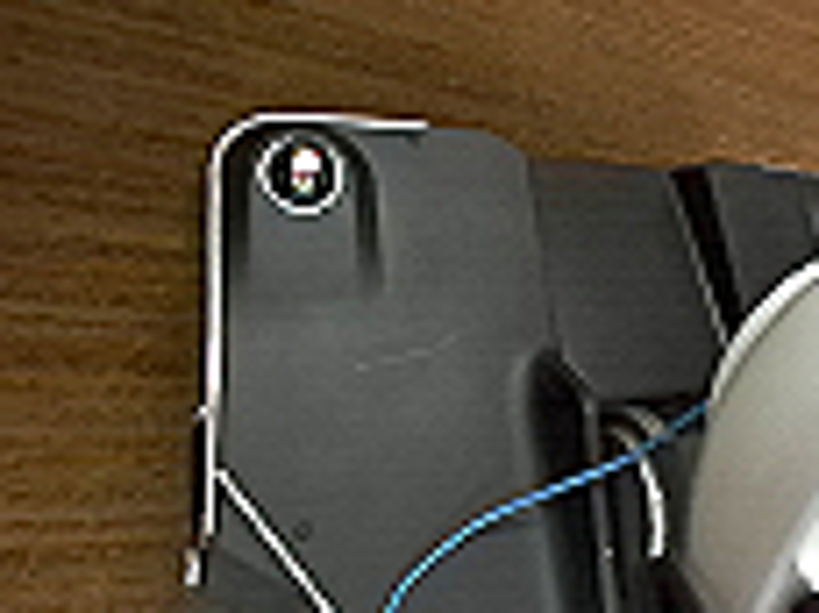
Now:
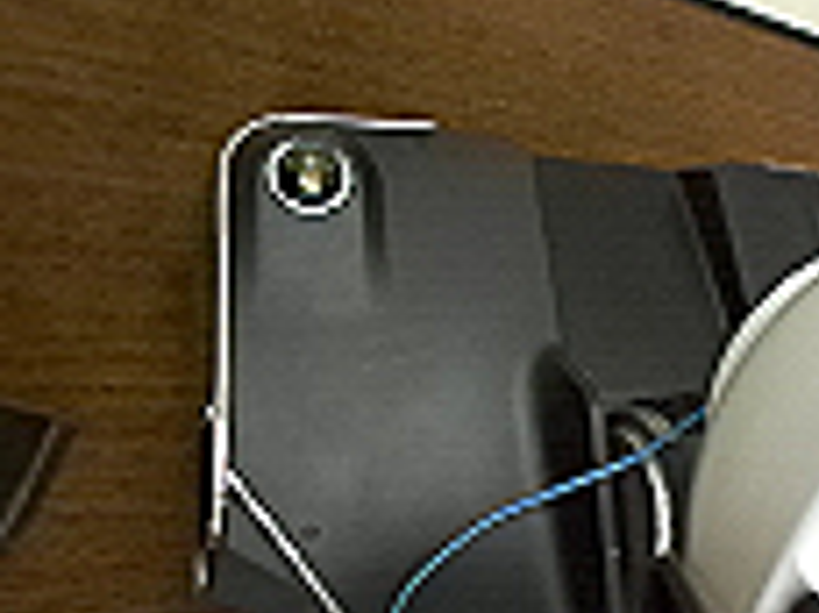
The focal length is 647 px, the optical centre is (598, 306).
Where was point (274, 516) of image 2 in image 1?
[266, 516]
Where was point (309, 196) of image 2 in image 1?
[302, 195]
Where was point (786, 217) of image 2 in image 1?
[780, 217]
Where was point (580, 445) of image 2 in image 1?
[574, 445]
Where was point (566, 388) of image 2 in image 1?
[559, 388]
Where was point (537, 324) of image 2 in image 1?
[531, 324]
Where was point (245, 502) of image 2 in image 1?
[237, 502]
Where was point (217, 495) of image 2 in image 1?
[210, 495]
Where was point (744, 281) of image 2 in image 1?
[737, 280]
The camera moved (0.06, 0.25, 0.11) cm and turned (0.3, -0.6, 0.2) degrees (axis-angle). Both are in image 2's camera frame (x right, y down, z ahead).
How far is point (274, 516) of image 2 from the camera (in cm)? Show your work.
In image 1: (266, 516)
Lens distortion: small
With the camera's turn undone = (266, 516) rotated by (-0.3, 0.6, -0.2) degrees = (275, 520)
Disparity in y = 520 - 516 = 4 px, too small to triangulate
Depth ≈ 38.5 cm
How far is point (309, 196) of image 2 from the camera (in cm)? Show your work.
In image 1: (302, 195)
Lens distortion: small
With the camera's turn undone = (302, 195) rotated by (-0.3, 0.6, -0.2) degrees = (310, 200)
Disparity in y = 200 - 196 = 4 px, too small to triangulate
Depth ≈ 44.8 cm
